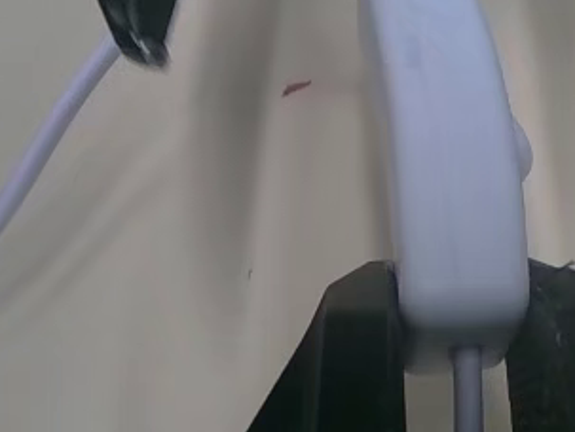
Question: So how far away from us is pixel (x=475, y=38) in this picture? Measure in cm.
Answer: ~8.5 centimetres

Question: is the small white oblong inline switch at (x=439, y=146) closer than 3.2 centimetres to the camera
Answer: no

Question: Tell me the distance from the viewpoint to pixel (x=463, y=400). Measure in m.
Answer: ~0.081 metres

